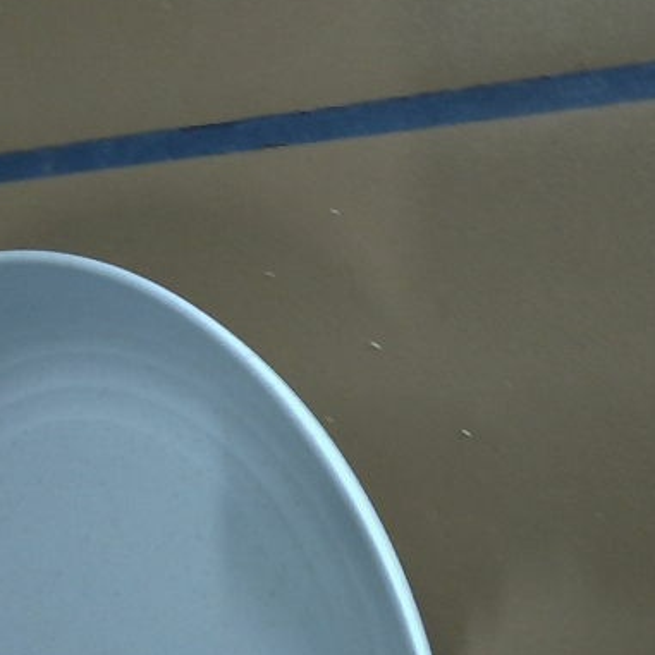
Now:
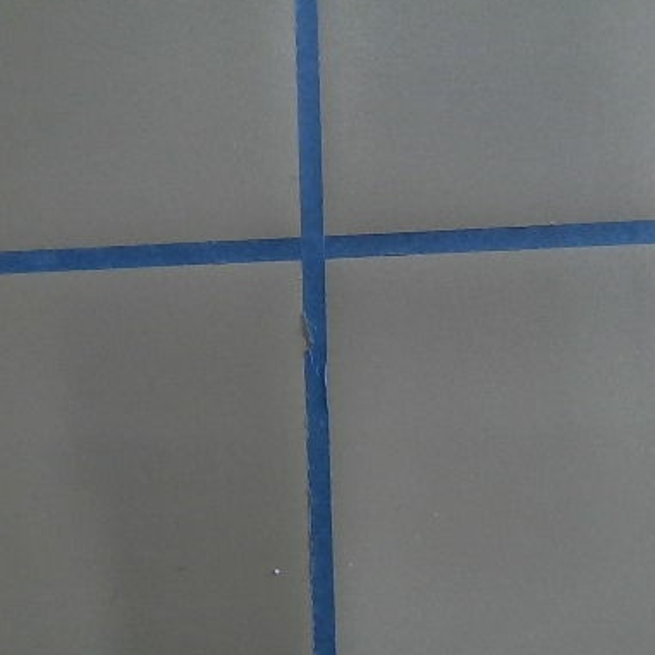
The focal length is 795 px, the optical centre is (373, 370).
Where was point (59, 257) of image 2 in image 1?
[617, 82]
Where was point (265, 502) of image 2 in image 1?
out of view
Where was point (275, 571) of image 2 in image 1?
out of view
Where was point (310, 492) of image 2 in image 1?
out of view
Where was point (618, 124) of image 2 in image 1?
out of view
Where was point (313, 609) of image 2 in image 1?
out of view
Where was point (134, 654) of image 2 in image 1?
out of view
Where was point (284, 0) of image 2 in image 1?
out of view
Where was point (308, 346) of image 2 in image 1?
out of view
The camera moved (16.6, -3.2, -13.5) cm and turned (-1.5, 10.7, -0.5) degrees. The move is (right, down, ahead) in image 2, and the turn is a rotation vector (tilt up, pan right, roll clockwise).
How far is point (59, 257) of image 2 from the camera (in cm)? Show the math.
Match in image 1: (617, 82)
Lens distortion: small
With the camera's turn undone = (617, 82) rotated by (1.5, -10.7, 0.5) degrees = (466, 71)
Shift in x = 466 − 59 = 407 px
Pixels from centre = 466 − 373 = 93 px
Depth = (focal length × move right − pixels from centre × move ahead) / shift = (795 × 16.6 − 93 × (-13.5)) / 407 = (13197 − (-1255.5)) / 407 = 14452.5 / 407 = 35.5 cm
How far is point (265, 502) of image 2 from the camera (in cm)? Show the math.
Match in image 1: out of view, so can't triangulate
Depth ≈ 34.9 cm
